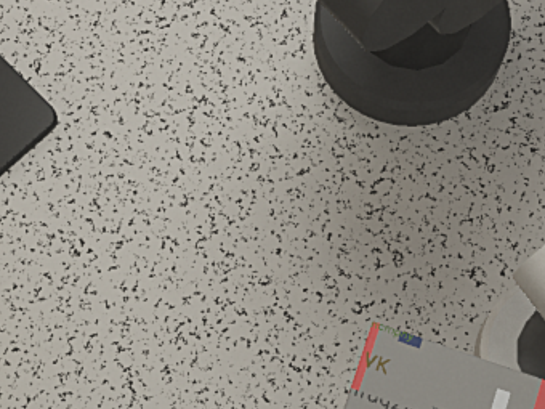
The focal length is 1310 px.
**Checking: how far is point 488,377 from my camera right now? (in centimeters) Number only.**
53.0

**Does point 512,311 fall at a range of less than 200 centimetres from the camera? Yes or no?**
Yes

**Tell me the distance between the camera and point 513,355. (in centimeters) Number only.**
76.8

**Can you tell how far point 436,84 is from the camera? (in centimeters) Number only.**
82.0

**Of point 175,156 and point 409,31, which has the smaller depth?**
point 409,31

**Is point 505,313 at less than 100 centimetres from the camera? Yes or no?**
Yes

